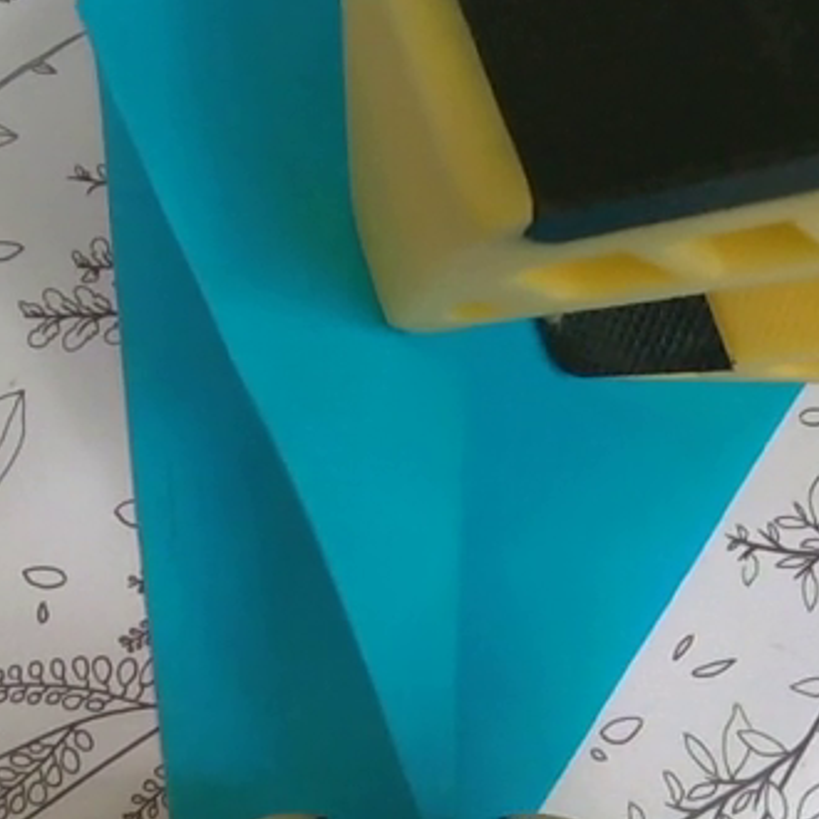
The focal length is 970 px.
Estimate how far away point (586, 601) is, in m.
0.116
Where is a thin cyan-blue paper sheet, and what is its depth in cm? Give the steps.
Location: (527, 544)
Edges: (141, 508), (765, 438)
Span in pixels = √((765 − 141)² + (508 − 438)²) = 628 px
True span ≈ 7.9 cm
Depth = focal length × true span ÷ span in pixels = 970 × 7.9 ÷ 628 = 12.2 cm
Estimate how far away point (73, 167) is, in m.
0.120
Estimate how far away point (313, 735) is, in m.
0.105
